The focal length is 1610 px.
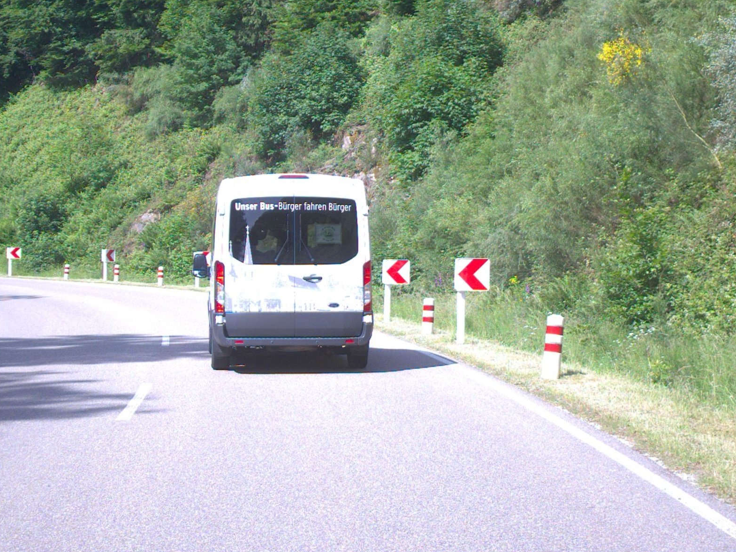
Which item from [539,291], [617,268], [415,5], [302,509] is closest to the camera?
[302,509]

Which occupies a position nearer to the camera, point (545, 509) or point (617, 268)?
point (545, 509)

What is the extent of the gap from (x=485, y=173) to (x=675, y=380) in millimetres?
25968

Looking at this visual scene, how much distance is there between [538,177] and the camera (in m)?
37.0

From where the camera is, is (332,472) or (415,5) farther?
(415,5)

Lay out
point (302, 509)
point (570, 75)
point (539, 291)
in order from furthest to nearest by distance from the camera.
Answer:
point (570, 75) > point (539, 291) > point (302, 509)

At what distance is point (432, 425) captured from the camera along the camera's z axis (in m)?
14.1

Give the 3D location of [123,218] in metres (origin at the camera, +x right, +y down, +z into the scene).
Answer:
(-12.12, -2.82, 79.25)

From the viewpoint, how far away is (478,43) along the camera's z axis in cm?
6296

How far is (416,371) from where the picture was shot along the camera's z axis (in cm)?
2028

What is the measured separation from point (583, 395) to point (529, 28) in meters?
50.4

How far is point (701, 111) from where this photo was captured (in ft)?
104

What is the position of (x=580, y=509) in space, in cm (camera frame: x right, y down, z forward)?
(126, 138, 957)

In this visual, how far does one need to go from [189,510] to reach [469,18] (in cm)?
5483

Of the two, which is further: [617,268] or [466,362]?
[617,268]

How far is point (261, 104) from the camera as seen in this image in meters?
78.5

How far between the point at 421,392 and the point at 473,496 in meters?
7.19

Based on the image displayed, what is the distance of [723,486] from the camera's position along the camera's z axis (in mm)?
10395

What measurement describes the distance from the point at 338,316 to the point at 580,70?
29601 mm

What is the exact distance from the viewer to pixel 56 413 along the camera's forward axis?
1506cm

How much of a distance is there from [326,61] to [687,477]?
6028 cm

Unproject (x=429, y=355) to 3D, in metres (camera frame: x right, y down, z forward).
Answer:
(0.90, 1.15, 23.37)

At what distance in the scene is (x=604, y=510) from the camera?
958 cm
